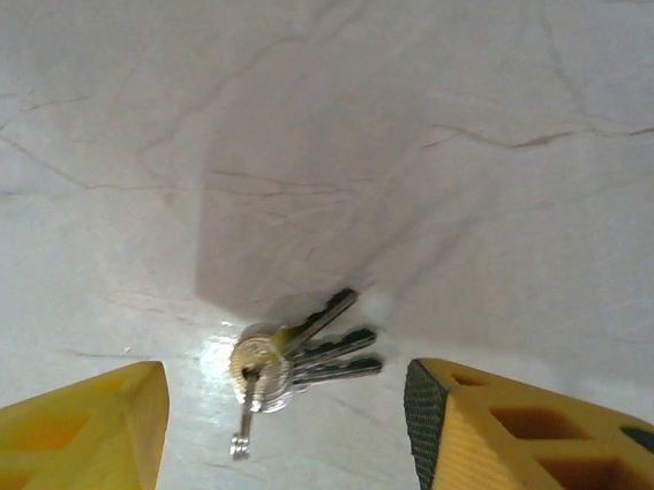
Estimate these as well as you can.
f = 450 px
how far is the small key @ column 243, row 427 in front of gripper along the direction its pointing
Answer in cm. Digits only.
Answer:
1.6
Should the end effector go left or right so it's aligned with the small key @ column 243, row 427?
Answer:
left
